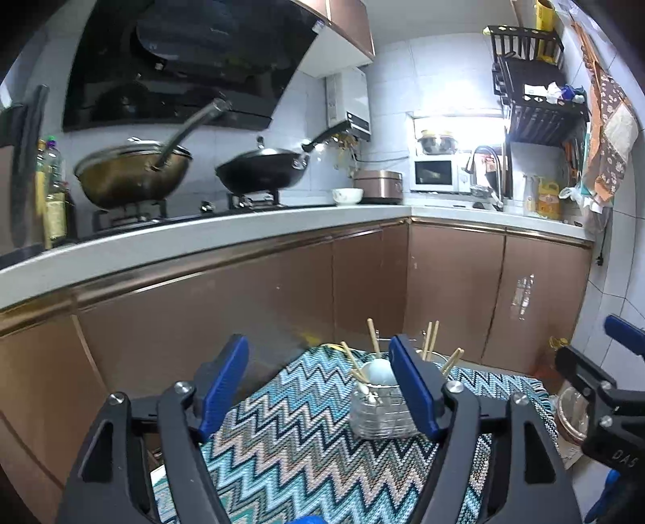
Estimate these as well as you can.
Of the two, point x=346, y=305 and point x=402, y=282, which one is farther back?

point x=402, y=282

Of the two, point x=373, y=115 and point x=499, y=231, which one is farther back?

point x=373, y=115

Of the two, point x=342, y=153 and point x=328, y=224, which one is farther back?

point x=342, y=153

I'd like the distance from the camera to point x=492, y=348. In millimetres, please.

922

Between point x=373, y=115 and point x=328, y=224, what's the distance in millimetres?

1471

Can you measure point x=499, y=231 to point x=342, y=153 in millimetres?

1113

